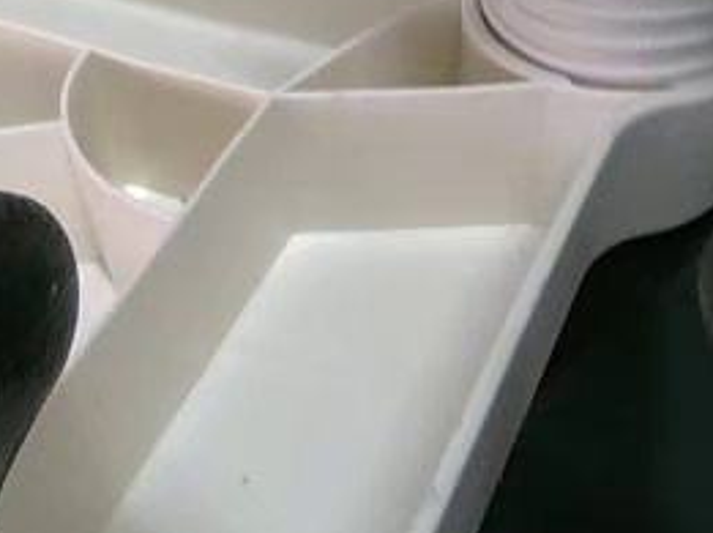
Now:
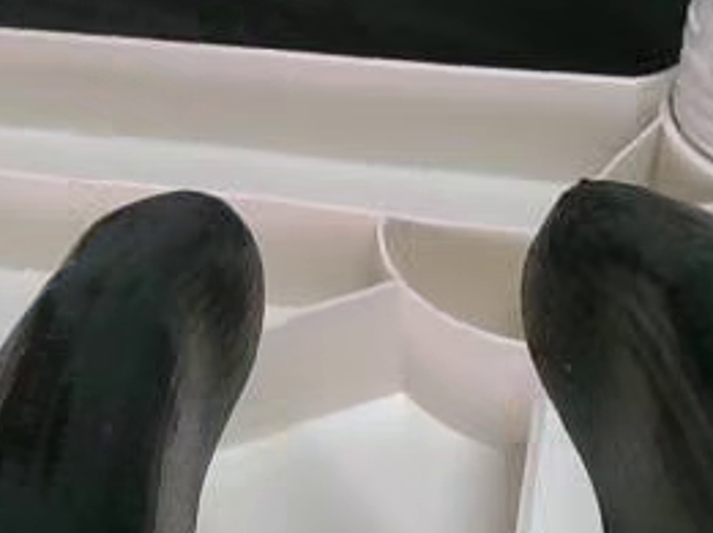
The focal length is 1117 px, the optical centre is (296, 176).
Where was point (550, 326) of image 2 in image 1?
on the gripper
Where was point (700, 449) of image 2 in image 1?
on the gripper
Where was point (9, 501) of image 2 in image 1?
on the gripper
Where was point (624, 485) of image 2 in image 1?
on the gripper
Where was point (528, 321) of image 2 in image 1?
on the gripper
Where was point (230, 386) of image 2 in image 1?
on the gripper
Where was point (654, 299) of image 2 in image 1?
on the gripper
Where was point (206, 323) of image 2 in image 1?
on the gripper
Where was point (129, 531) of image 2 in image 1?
on the gripper
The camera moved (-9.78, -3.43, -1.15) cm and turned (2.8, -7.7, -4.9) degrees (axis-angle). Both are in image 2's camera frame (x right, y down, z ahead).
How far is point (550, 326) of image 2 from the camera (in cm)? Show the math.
Match in image 1: it moves with the camera, so can't triangulate
Estimated depth ≈ 9.3 cm
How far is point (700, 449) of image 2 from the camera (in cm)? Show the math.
Match in image 1: it moves with the camera, so can't triangulate
Estimated depth ≈ 6.7 cm
